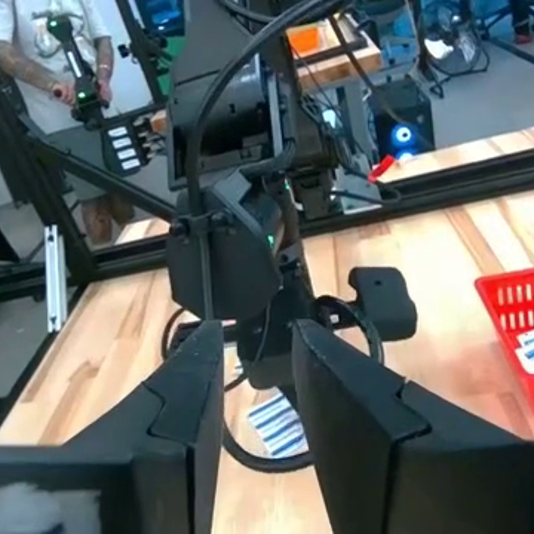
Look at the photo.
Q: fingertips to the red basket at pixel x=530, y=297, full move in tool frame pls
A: right: 24.2 centimeters, then down: 10.8 centimeters, then forward: 26.2 centimeters
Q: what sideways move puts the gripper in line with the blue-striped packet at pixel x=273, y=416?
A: right: 3.5 centimeters
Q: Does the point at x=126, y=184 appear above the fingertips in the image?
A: yes
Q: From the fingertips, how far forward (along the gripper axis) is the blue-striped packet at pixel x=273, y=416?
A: 25.0 centimeters
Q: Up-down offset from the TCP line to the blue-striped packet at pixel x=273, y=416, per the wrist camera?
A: down: 21.6 centimeters
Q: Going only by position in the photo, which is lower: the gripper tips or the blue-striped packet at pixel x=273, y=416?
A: the blue-striped packet at pixel x=273, y=416
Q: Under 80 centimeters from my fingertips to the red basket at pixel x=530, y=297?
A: yes
